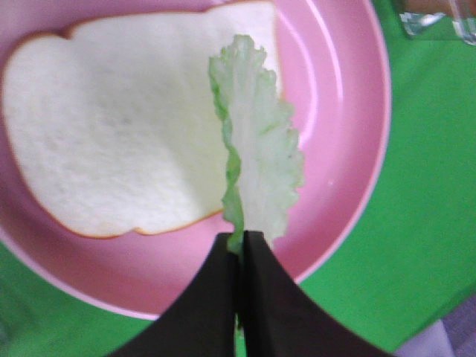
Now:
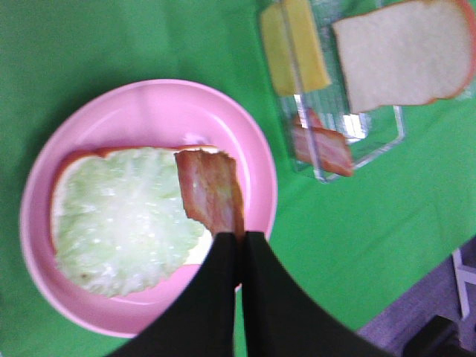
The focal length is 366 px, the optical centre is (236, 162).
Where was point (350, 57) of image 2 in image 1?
out of view
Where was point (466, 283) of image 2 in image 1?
out of view
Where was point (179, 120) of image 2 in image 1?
out of view
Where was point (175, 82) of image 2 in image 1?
out of view
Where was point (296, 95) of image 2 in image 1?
out of view
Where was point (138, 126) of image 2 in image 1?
out of view
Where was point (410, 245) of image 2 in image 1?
out of view
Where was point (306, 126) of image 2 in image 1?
out of view
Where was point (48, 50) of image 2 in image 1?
out of view
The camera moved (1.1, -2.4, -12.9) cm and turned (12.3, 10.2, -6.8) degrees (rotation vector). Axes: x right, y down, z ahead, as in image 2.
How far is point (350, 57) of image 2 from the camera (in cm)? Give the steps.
In image 1: out of view, so can't triangulate
Depth ≈ 40.7 cm
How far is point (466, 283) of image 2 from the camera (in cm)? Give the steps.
In image 1: out of view, so can't triangulate
Depth ≈ 193.7 cm
